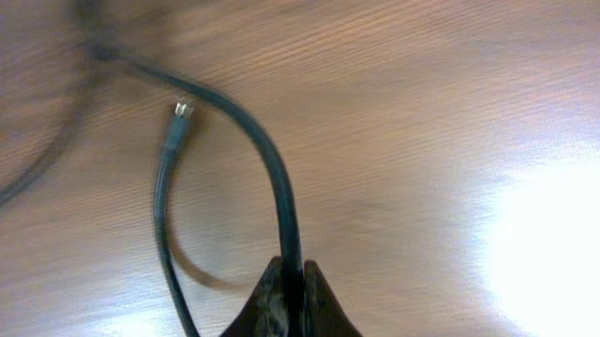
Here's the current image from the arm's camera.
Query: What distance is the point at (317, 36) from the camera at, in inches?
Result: 6.0 inches
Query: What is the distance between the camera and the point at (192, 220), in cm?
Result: 17.6 centimeters
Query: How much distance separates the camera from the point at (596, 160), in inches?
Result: 5.2 inches
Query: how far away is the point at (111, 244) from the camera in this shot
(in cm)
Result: 18.9 centimeters
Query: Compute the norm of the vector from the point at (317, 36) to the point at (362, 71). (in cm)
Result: 2.9 centimeters
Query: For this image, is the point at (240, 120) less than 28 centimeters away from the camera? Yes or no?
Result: yes
